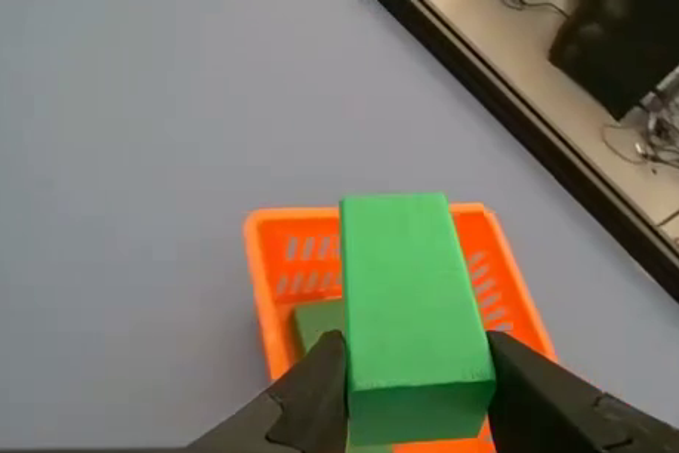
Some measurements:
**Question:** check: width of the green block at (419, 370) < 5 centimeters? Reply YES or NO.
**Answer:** YES.

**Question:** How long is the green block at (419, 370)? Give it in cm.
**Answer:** It measures roughly 6.0 centimeters.

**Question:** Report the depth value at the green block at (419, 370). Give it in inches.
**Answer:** The depth is 3.6 inches.

